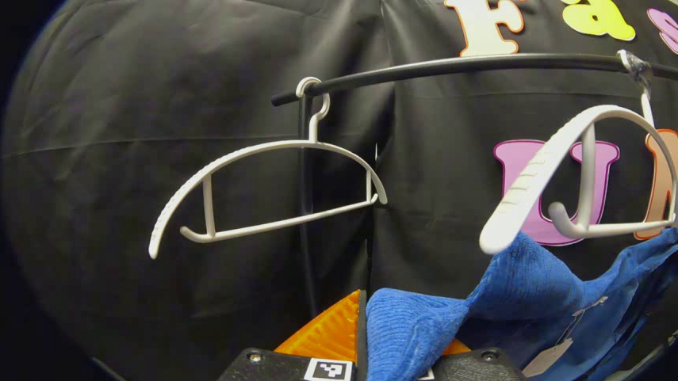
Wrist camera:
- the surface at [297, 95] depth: 266 mm
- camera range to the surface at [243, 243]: 443 mm
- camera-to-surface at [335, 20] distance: 579 mm
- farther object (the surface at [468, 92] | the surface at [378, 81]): the surface at [468, 92]
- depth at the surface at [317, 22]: 540 mm
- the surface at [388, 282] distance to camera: 752 mm
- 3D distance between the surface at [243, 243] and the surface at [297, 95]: 321 mm
